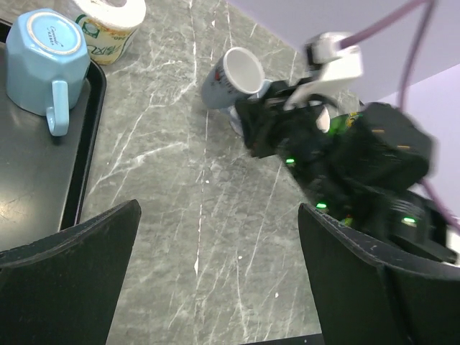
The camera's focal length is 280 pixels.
Relative to the jaws, the side-to-side position of the light-blue mug at [48, 60] is 176 mm to the left.
The distance separating the black tray at [44, 168] from the fingertips is 293 mm.
The remaining forward travel before the fingers are even with the light-blue mug at [48, 60] is 179 mm.
